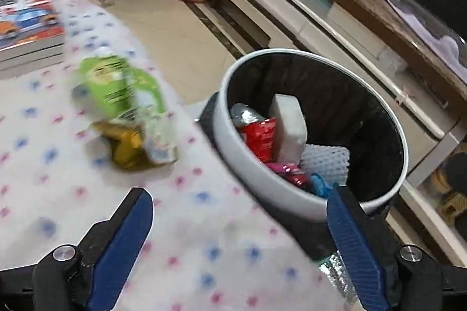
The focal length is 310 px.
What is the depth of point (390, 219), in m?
0.88
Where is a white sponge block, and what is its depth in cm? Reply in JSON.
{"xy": [290, 133], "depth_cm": 32.2}
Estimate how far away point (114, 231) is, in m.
0.08
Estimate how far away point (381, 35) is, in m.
0.83
